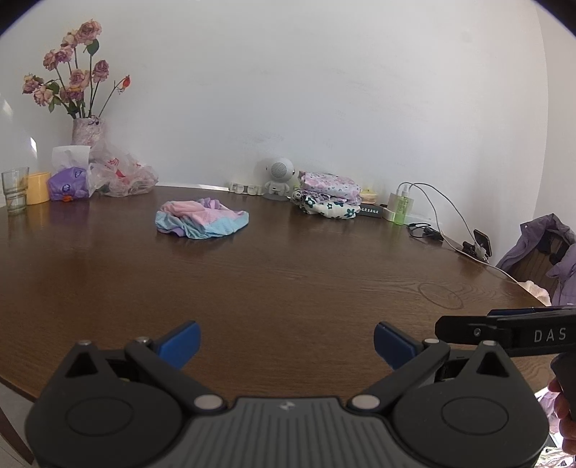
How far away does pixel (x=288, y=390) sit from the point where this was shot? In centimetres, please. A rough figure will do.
It's 17 centimetres away.
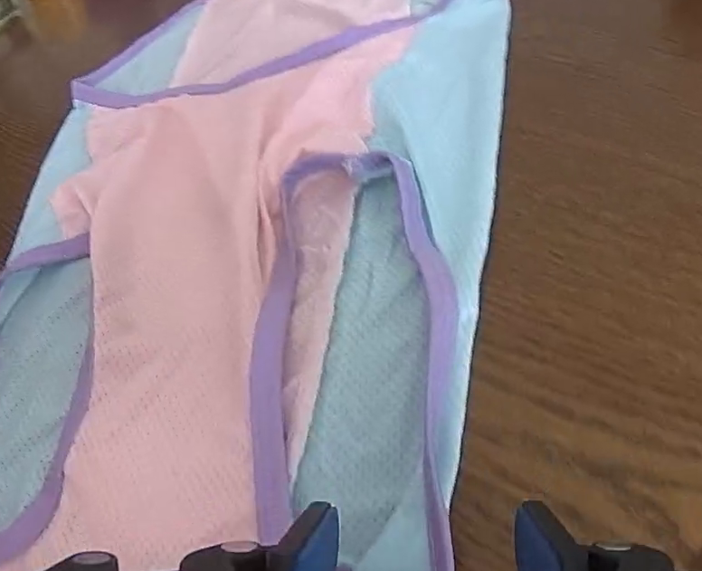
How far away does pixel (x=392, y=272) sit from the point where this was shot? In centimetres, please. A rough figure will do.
It's 25 centimetres away.
